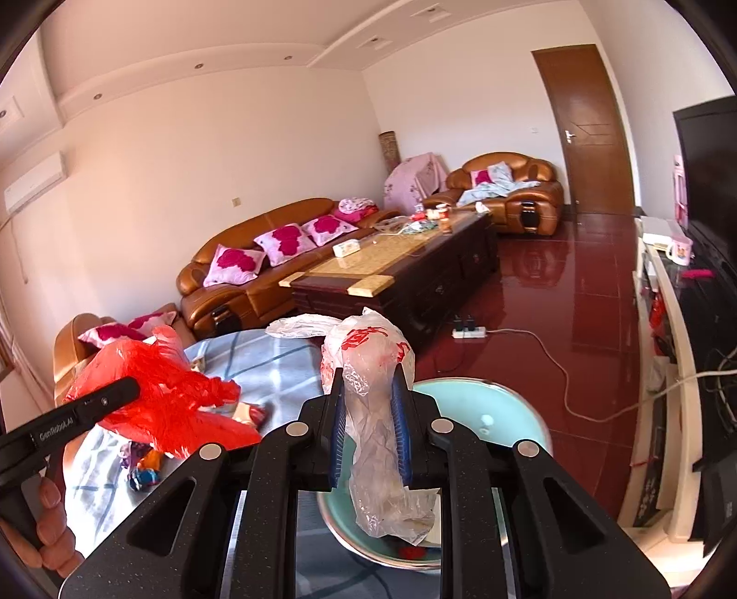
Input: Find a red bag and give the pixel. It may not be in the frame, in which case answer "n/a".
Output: (x=160, y=392)
